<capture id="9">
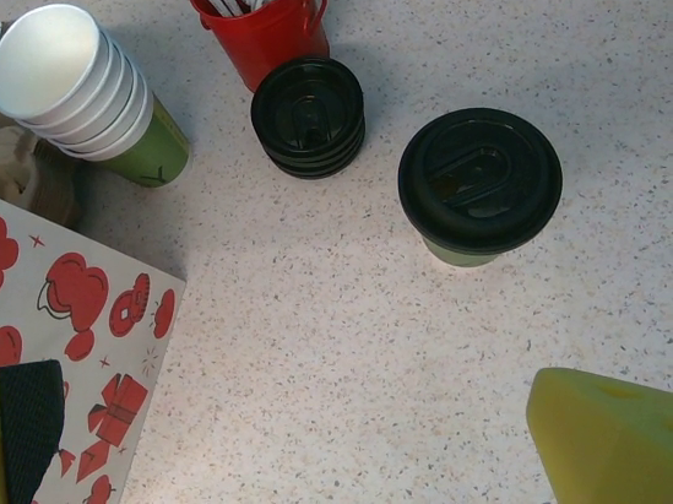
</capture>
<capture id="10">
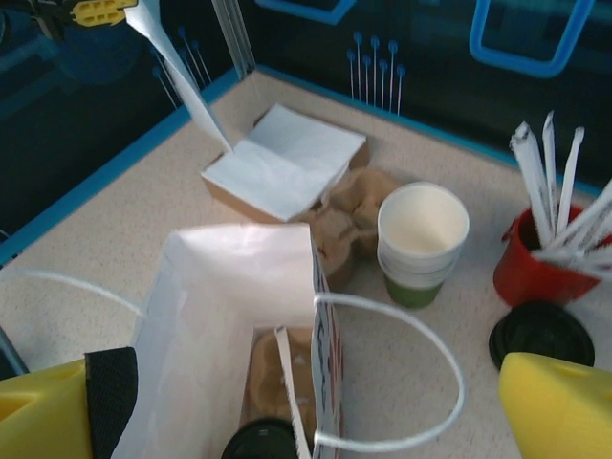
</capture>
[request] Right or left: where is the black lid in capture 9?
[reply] right
